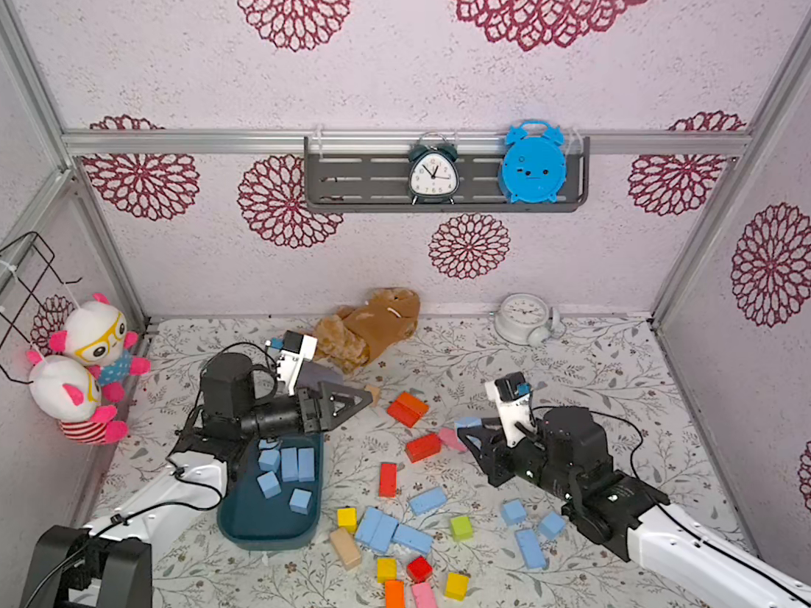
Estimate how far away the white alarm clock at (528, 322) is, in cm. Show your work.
Physical size ~ 12.3 cm
Opposite edges: (509, 341), (547, 303)
Apparent size = sqrt((547 - 509)**2 + (341 - 303)**2) = 54 px
Focal length ~ 550 px
Depth = focal length * physical size / apparent size = 550 * 12.3 / 54 = 125.3 cm
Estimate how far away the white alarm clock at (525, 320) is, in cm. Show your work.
Physical size ~ 14.0 cm
Opposite edges: (503, 298), (547, 341)
Apparent size = sqrt((547 - 503)**2 + (341 - 298)**2) = 62 px
Depth = focal length * physical size / apparent size = 550 * 14.0 / 62 = 124.2 cm
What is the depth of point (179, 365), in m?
1.162
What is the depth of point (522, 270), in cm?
119.5
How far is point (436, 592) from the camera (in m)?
0.855
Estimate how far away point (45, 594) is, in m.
0.441
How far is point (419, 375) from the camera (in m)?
1.147
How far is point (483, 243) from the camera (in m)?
1.150
